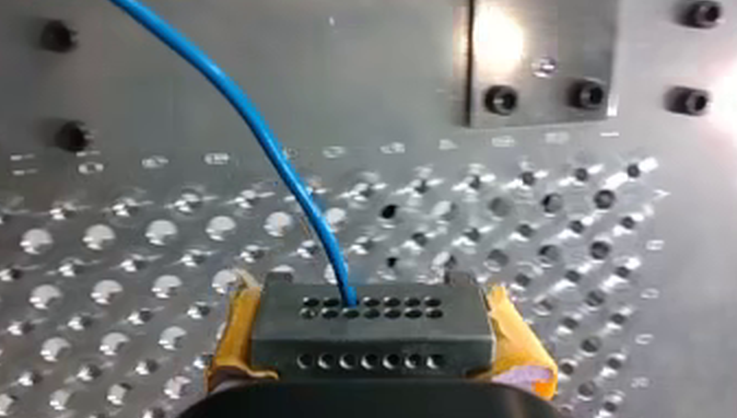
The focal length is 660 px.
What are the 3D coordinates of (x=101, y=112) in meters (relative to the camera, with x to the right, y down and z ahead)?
(-0.085, -0.031, 0.210)

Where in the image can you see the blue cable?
(241, 110)

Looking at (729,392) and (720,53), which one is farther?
(729,392)

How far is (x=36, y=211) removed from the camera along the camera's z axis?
0.215m

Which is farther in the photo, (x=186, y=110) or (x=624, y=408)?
(x=624, y=408)

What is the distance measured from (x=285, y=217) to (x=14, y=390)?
0.374ft

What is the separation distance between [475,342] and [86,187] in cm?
15.4

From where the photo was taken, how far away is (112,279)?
226 millimetres

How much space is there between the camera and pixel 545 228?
24.6 centimetres

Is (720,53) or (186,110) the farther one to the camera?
(720,53)

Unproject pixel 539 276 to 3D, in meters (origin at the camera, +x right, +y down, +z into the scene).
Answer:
(0.065, 0.026, 0.251)

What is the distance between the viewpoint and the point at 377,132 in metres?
0.226

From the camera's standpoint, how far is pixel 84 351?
0.231 meters

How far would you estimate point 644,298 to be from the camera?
0.261m

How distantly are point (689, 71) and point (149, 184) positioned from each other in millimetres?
192

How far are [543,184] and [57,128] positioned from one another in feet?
0.545

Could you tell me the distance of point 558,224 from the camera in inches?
9.68

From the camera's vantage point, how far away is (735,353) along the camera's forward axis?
27.5cm
